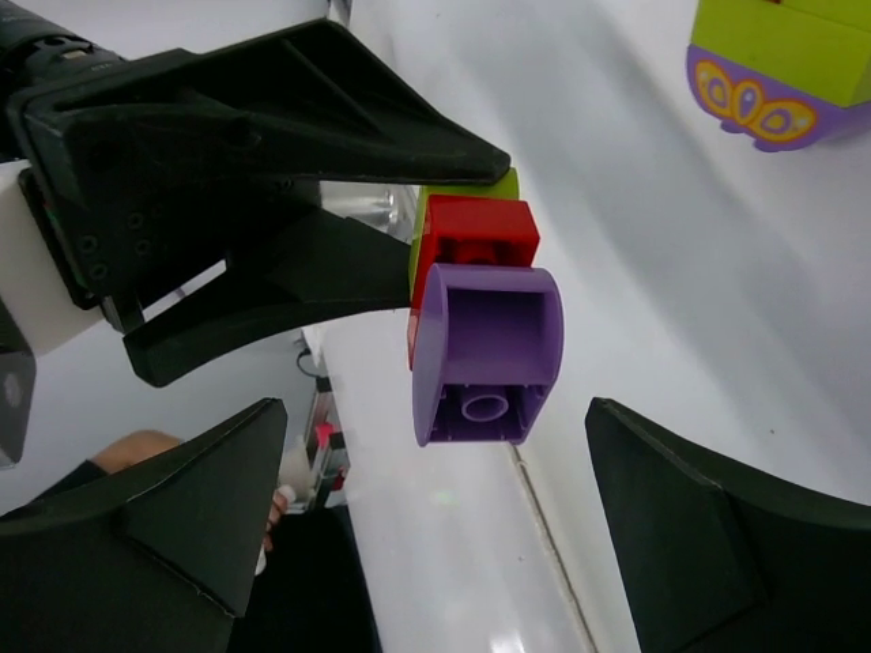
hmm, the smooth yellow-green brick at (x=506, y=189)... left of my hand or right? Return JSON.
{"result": "right"}
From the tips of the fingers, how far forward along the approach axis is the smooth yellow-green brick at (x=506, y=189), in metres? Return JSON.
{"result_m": 0.066}
